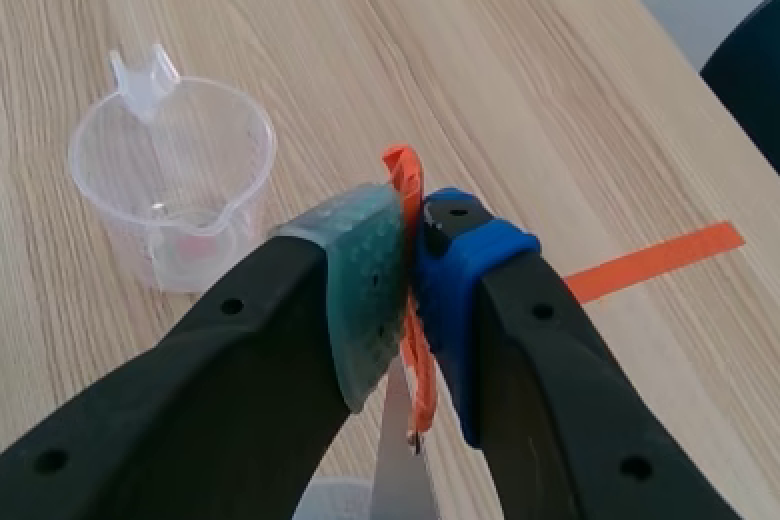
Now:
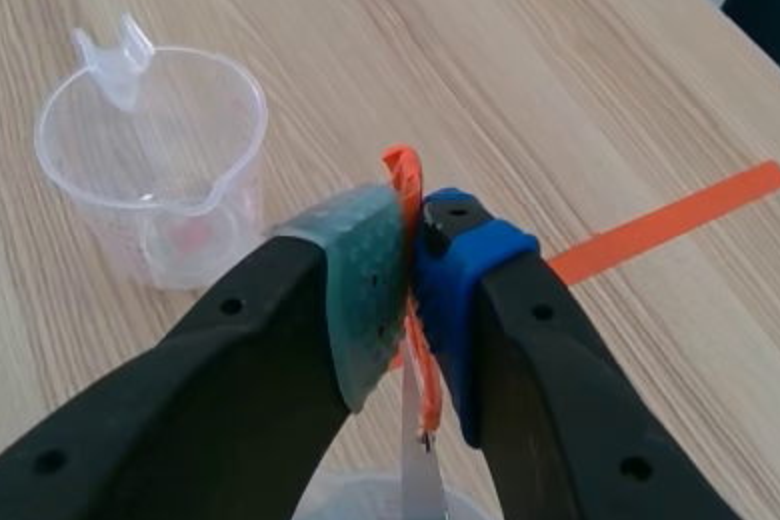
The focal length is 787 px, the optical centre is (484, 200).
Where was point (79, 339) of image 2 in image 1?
[87, 333]
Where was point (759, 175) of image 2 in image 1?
[713, 234]
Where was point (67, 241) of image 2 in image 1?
[82, 241]
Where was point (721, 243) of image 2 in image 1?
[670, 294]
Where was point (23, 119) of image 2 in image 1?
[50, 122]
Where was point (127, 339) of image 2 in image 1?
[130, 337]
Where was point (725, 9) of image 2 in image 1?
[703, 74]
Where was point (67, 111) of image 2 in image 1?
[96, 131]
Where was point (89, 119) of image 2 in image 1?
[114, 138]
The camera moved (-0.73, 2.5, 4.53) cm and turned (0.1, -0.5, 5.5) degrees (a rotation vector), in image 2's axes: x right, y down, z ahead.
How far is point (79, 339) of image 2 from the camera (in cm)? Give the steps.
Match in image 1: (87, 333)
Lens distortion: small
With the camera's turn undone = (87, 333) rotated by (-0.1, 0.5, -5.5) degrees = (110, 371)
Disparity in y = 371 - 339 = 32 px
Pixels from centre = 371 - 200 = 171 px
Depth = (focal length · move down - pixels from centre · move ahead) / disparity = (787 · 2.5 - 171 · 4.53) / 32 = (1967.5 - 774.63) / 32 = 1192.87 / 32 = 37.3 cm
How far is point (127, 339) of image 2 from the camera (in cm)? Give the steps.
Match in image 1: (130, 337)
Lens distortion: small
With the camera's turn undone = (130, 337) rotated by (-0.1, 0.5, -5.5) degrees = (153, 371)
Disparity in y = 371 - 339 = 32 px
Pixels from centre = 371 - 200 = 171 px
Depth = (focal length · move down - pixels from centre · move ahead) / disparity = (787 · 2.5 - 171 · 4.53) / 32 = (1967.5 - 774.63) / 32 = 1192.87 / 32 = 37.3 cm
